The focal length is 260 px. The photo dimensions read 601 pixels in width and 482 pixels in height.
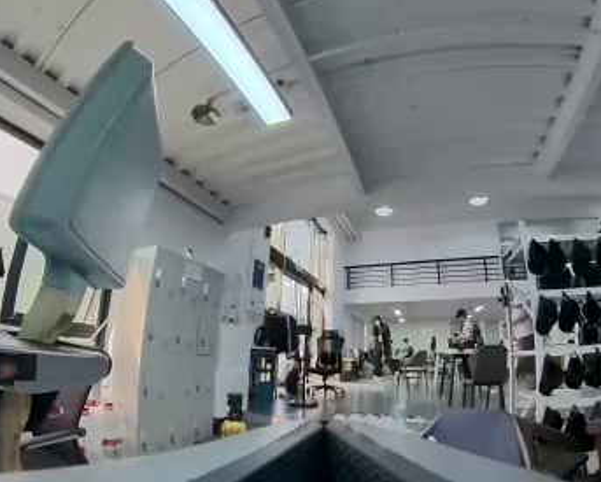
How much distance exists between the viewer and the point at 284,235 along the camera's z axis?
16.439 ft

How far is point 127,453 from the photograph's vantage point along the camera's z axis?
147.2 cm

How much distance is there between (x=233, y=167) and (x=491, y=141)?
8.441 feet

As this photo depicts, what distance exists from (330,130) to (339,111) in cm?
19.6

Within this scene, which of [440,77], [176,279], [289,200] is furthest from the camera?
[289,200]

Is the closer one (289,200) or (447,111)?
(447,111)

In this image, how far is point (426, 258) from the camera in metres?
4.52

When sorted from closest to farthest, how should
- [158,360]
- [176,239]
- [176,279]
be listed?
[158,360], [176,279], [176,239]

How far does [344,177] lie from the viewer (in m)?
2.96

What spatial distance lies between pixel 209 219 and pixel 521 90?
3529 mm

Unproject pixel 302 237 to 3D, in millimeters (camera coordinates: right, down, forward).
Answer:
(32, -72, 5131)

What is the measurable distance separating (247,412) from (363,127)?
10.606 feet

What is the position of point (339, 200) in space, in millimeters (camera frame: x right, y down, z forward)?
(427, -459, 2984)

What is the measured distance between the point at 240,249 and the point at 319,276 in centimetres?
170.1

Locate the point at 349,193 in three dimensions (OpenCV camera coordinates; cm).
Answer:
(53.7, -53.4, 294.2)

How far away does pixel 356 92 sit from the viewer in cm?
192.3

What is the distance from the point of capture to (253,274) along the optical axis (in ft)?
13.61

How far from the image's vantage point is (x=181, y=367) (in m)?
2.09

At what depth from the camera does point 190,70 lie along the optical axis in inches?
71.08

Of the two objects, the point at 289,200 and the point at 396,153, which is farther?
the point at 289,200

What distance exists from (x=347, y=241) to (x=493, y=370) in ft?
11.96

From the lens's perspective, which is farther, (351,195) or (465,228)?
(465,228)

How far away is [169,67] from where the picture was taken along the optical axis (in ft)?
5.79
